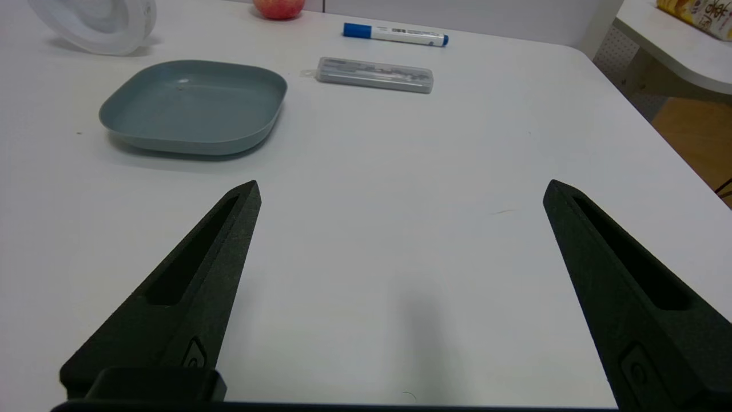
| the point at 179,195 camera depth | 10.2 inches |
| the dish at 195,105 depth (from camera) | 13.3 inches |
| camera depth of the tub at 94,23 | 15.4 inches |
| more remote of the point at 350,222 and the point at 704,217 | the point at 704,217 |
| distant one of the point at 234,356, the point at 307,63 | the point at 307,63 |
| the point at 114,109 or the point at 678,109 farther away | the point at 678,109 |
